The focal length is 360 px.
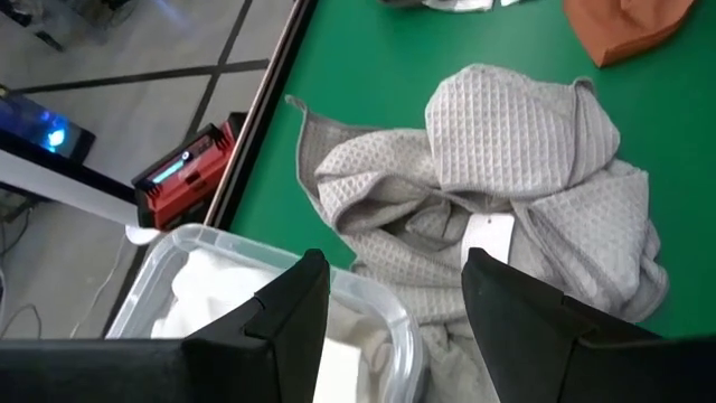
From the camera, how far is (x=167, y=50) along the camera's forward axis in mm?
2426

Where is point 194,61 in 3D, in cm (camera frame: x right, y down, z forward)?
(-104.6, -90.0, 225.0)

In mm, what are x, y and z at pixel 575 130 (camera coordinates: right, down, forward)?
(168, -59, 283)

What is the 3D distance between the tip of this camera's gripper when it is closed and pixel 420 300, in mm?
189

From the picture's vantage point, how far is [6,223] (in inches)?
92.35

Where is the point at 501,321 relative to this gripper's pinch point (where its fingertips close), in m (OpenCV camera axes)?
(0.021, 0.007, -0.028)

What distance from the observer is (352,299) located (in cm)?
18.0

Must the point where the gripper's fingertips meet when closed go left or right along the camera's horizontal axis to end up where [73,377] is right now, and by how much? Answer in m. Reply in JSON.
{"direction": "left", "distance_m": 0.039}

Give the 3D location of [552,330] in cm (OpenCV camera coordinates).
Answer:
(3.4, 2.2, 6.3)

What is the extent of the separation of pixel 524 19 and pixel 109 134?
2.610 m

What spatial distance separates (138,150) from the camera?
2097 millimetres

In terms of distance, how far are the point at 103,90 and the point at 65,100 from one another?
0.436m

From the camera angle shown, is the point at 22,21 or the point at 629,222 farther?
the point at 22,21

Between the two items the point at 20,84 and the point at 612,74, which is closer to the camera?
the point at 612,74

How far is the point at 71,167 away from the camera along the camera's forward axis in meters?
1.437

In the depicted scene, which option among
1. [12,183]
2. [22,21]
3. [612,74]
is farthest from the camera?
[22,21]

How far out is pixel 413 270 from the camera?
0.285 metres

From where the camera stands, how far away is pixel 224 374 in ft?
0.139

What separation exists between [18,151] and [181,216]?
24.40 inches

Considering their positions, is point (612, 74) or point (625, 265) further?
point (612, 74)

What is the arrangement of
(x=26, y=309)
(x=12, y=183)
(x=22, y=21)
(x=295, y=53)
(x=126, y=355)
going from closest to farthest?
(x=126, y=355) < (x=295, y=53) < (x=12, y=183) < (x=26, y=309) < (x=22, y=21)

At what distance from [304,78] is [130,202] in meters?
1.515

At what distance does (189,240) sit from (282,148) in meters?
0.235

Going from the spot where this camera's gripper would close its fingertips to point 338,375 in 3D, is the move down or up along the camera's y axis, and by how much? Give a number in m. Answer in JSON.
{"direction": "down", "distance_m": 0.057}

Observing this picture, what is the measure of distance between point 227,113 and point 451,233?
187.0cm

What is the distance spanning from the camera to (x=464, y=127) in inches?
11.58

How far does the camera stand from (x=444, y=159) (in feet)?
0.977
